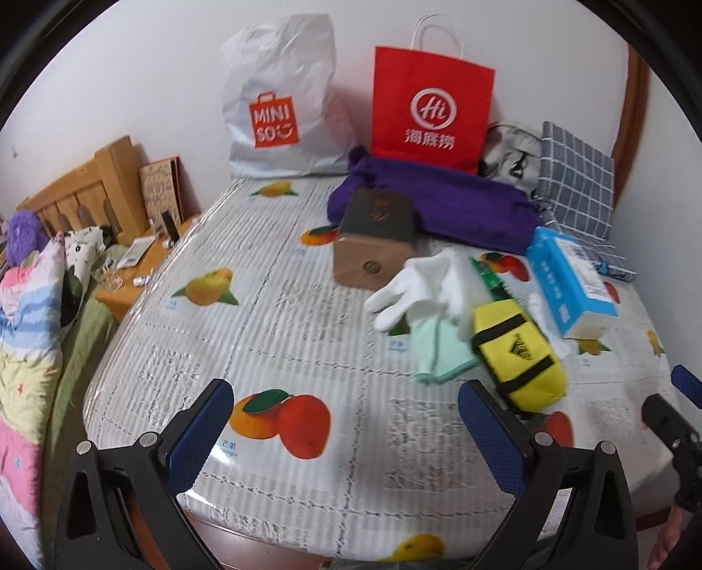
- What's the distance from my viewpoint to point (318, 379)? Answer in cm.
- 22.2 cm.
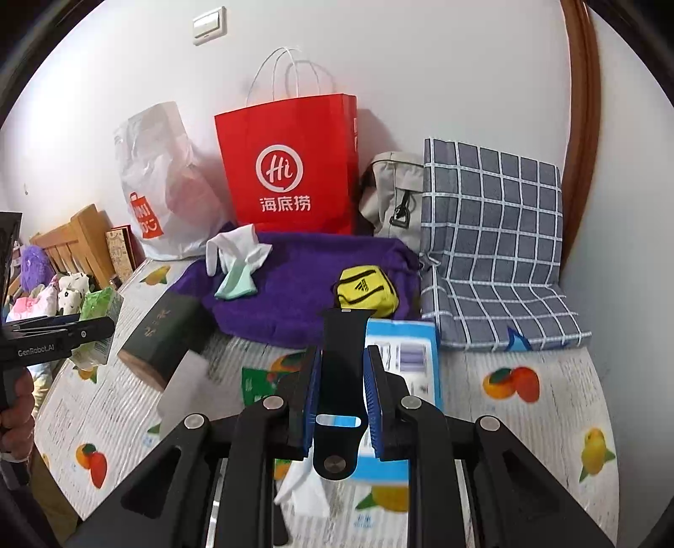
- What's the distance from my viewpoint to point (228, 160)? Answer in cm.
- 39.3 cm.
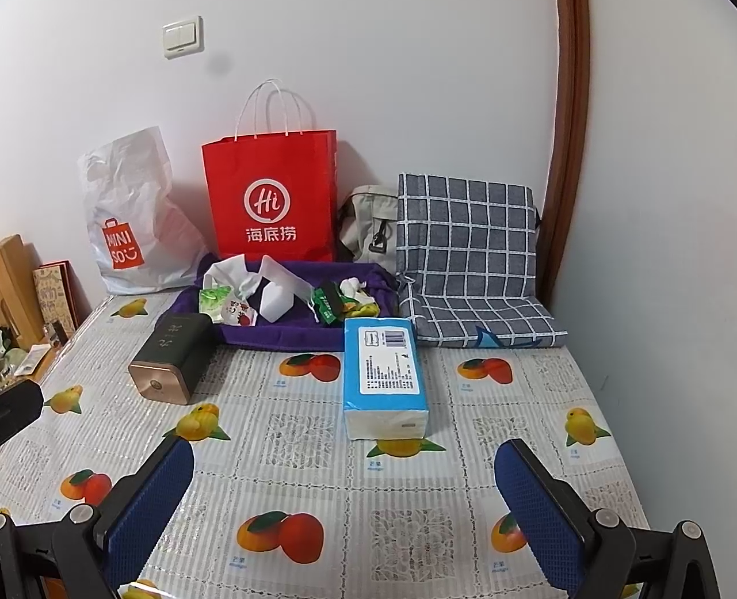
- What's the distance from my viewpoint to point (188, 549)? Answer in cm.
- 24.2 cm.
